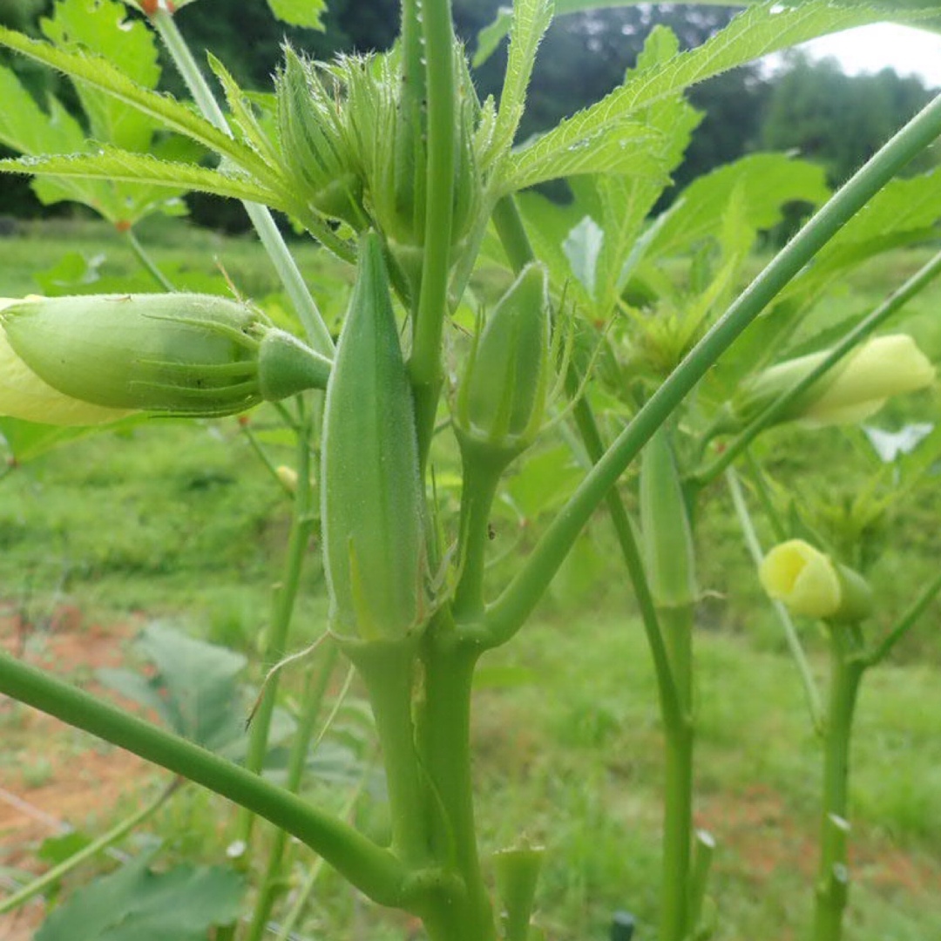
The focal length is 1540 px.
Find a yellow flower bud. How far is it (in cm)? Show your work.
Location: (839, 383)
Edge pixels: (730, 408), (930, 362)
Size in the image = √((930 - 730)² + (408 - 362)²) = 205 px
Physical size ≈ 7.1 cm
Depth = focal length · physical size / size in the image = 1540 · 7.1 / 205 = 53.3 cm
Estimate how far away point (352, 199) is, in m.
0.386
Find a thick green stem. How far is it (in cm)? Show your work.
Location: (595, 451)
Edge pixels: (504, 199), (678, 722)
Size in the image = √((678 - 504)² + (722 - 199)²) = 551 px
Physical size ≈ 16.9 cm
Depth = focal length · physical size / size in the image = 1540 · 16.9 / 551 = 47.2 cm
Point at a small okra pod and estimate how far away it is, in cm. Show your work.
Location: (372, 469)
Edge pixels: (368, 234), (375, 638)
Size in the image = √((375 - 368)² + (638 - 234)²) = 404 px
Physical size ≈ 9.9 cm
Depth = focal length · physical size / size in the image = 1540 · 9.9 / 404 = 37.7 cm
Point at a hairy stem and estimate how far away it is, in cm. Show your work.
Location: (280, 612)
Edge pixels: (247, 842), (307, 413)
Size in the image = √((307 - 247)² + (842 - 413)²) = 433 px
Physical size ≈ 16.6 cm
Depth = focal length · physical size / size in the image = 1540 · 16.6 / 433 = 59.0 cm
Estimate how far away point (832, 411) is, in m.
0.535
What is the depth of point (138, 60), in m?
0.624
